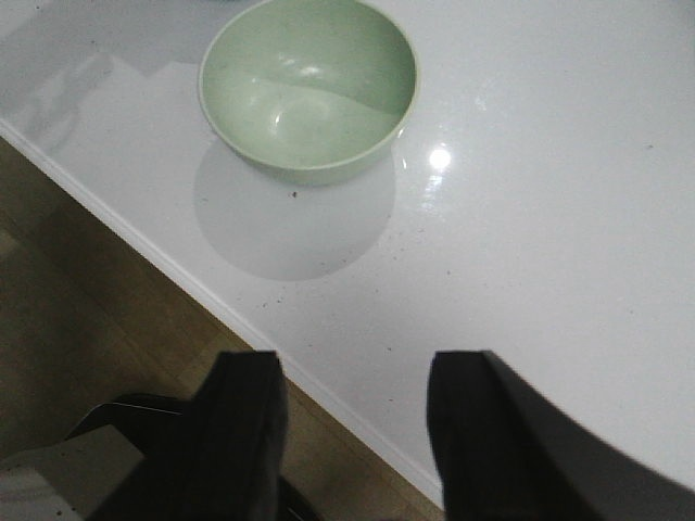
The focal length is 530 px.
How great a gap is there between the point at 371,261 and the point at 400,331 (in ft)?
0.160

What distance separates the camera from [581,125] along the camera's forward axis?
0.378 m

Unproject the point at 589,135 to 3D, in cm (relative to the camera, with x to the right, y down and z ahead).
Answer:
(17.0, -7.8, 37.4)

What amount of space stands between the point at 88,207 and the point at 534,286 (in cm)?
29.6

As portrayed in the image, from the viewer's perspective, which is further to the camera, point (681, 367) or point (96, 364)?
point (96, 364)

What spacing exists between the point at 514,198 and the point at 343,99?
0.137 m

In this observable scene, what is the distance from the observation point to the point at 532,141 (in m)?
0.373

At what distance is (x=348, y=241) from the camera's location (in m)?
0.347

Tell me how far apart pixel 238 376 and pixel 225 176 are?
11.18 inches

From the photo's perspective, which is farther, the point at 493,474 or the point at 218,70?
the point at 218,70

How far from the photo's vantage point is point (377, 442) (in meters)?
0.300

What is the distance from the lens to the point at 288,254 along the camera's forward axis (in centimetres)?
34.4

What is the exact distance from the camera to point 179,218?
35.6 centimetres

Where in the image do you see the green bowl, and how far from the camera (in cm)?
(310, 88), 38.4 cm

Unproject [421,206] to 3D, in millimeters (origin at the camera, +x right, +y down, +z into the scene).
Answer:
(52, -27, 355)

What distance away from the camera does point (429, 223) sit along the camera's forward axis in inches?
13.81

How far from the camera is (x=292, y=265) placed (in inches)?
13.43

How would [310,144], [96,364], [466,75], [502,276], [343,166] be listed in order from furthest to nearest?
[96,364] > [466,75] > [310,144] > [502,276] > [343,166]
